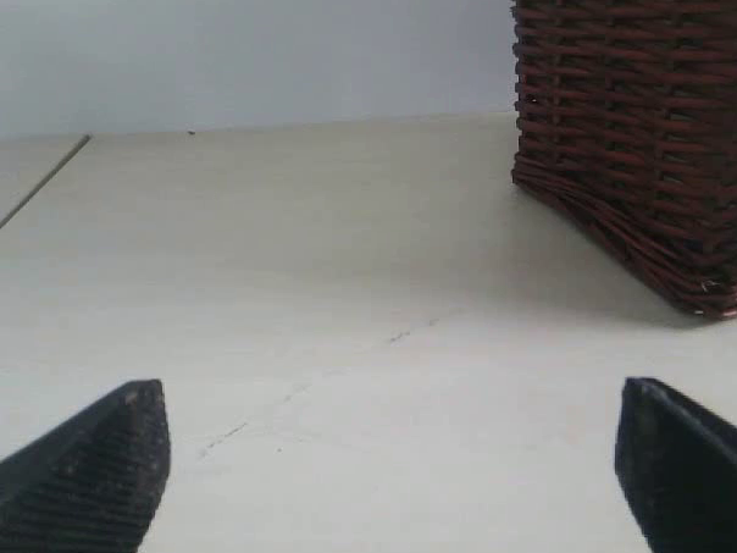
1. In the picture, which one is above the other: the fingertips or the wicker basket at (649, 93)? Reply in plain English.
In the picture, the wicker basket at (649, 93) is above the fingertips.
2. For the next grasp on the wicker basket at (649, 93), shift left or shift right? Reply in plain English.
I'm going with right.
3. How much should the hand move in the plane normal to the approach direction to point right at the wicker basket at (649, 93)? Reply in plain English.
The gripper should go 161 mm to the right and 37 mm up.
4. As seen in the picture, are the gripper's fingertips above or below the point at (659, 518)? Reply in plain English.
The gripper's fingertips appear above the point at (659, 518) in the picture.
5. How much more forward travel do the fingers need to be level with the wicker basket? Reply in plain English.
About 289 mm, forward only.
